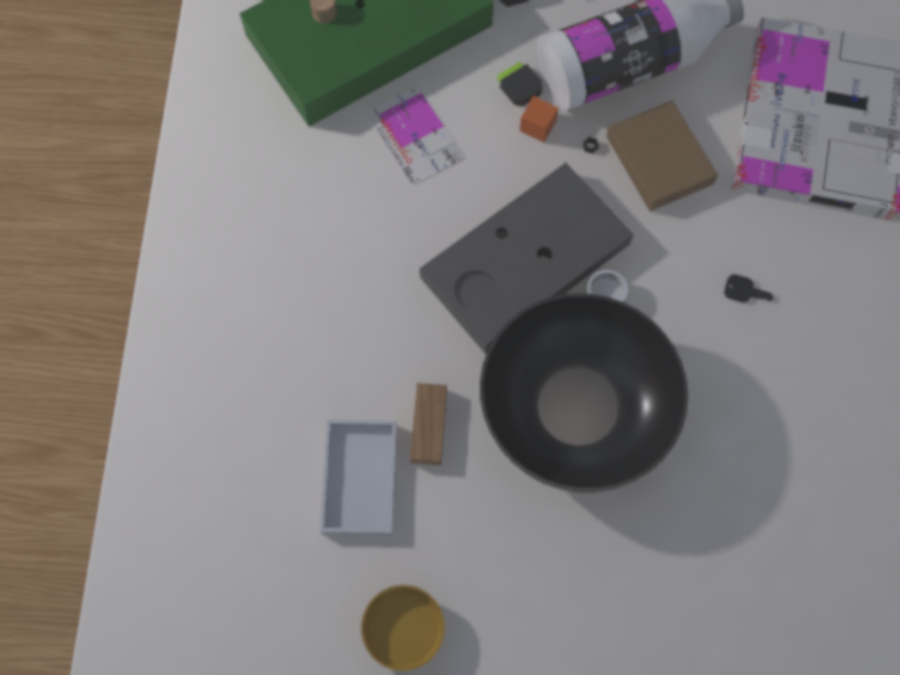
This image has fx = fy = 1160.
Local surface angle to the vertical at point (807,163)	90°
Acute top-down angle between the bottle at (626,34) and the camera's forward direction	68°
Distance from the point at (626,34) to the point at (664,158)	111 mm
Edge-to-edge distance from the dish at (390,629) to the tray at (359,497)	42 mm
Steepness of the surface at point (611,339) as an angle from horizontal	42°
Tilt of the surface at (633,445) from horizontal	36°
